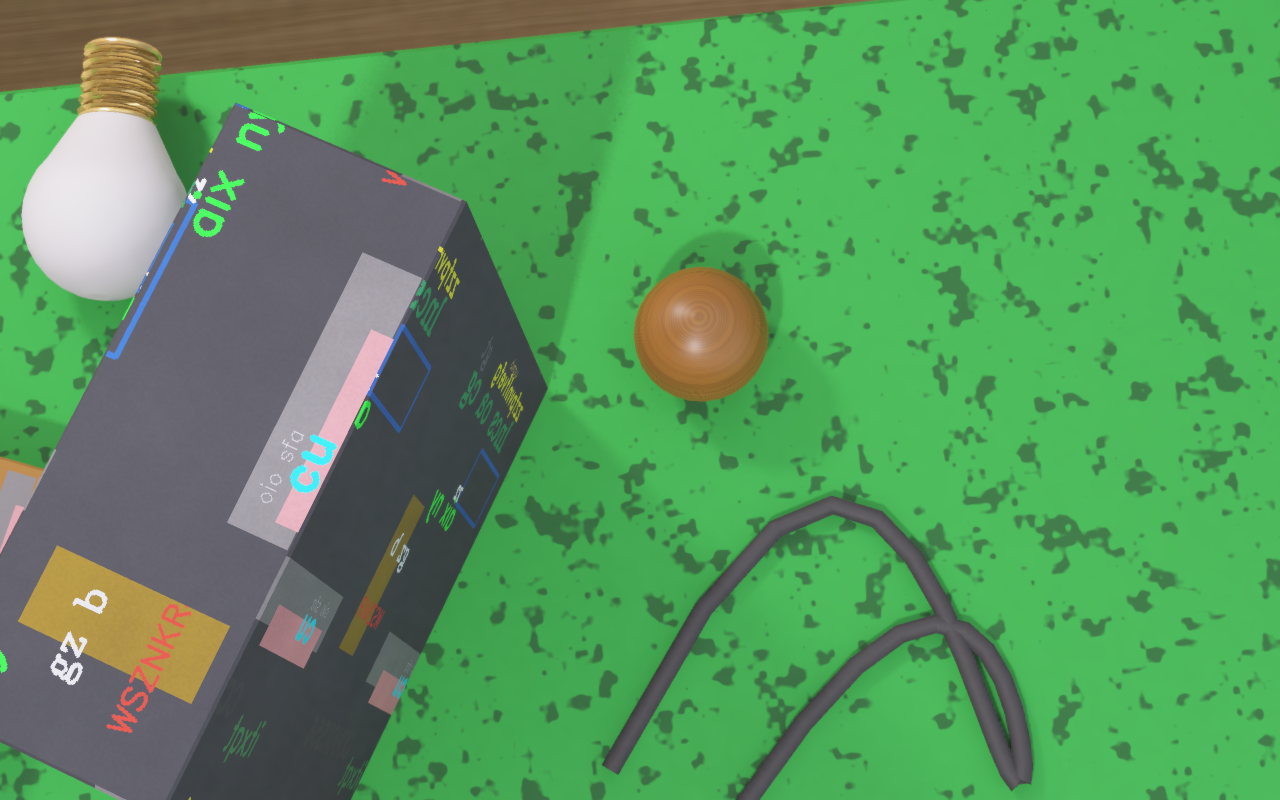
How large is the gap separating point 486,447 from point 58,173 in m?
0.163

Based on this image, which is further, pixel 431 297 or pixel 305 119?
pixel 305 119

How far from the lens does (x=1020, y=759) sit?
2.272ft

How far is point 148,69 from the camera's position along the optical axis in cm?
73.3

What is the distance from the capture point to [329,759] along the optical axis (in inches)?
25.76

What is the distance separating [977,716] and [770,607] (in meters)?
0.073

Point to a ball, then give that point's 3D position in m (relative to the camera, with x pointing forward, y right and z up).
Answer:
(701, 334), at (0.692, 0.019, 0.020)

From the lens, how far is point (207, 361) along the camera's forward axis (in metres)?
0.537

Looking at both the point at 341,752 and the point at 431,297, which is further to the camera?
the point at 341,752

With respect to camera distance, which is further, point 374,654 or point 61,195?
point 61,195

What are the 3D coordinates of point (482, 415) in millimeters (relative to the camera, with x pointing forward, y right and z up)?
(657, -46, -5)

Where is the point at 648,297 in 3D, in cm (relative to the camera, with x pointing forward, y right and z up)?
(70.7, 0.3, 3.2)

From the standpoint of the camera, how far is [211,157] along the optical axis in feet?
1.799

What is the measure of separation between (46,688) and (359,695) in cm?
14.8

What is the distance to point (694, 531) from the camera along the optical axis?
721 mm

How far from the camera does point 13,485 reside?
2.317 ft

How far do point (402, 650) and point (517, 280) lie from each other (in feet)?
0.436

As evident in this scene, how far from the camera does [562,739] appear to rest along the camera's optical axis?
0.708 meters
